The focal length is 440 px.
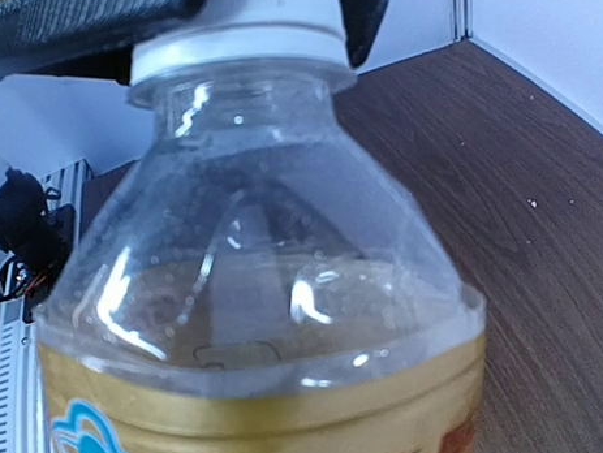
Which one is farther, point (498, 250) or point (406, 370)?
point (498, 250)

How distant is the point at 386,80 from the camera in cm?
65.8

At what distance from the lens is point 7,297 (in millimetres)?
495

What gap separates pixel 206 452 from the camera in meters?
0.043

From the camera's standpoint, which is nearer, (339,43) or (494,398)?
(339,43)

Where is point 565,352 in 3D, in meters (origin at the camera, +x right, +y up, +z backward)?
(0.234, -0.111, -0.332)

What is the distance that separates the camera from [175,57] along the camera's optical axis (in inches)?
2.39

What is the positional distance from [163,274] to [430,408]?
37mm

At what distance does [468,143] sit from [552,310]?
0.246 meters

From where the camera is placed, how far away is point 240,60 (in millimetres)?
60

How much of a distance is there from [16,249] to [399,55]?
69.0 centimetres

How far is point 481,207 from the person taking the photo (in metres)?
0.458

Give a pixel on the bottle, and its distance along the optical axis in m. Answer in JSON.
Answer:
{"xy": [266, 331], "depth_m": 0.048}

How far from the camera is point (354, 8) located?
6.6cm

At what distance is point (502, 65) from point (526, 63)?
0.142 ft

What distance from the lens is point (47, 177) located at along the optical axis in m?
0.679

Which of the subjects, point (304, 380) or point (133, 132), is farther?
point (133, 132)

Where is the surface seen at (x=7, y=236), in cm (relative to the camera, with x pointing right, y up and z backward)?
(-33.9, -1.4, -43.2)
